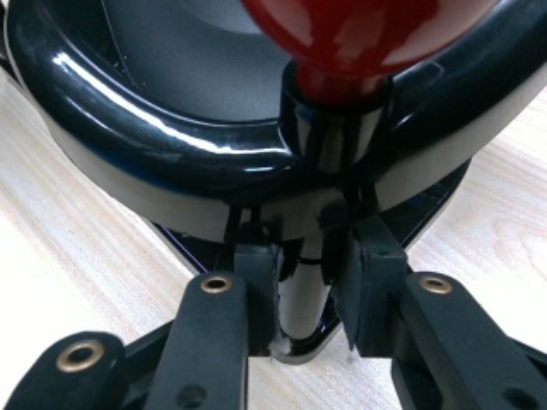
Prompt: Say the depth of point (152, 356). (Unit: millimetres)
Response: 65

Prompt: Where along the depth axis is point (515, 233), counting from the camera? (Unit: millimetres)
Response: 176

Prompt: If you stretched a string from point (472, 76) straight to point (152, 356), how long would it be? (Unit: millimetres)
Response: 71

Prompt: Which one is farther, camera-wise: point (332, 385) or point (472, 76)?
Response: point (332, 385)

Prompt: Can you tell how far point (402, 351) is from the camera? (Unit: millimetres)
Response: 71

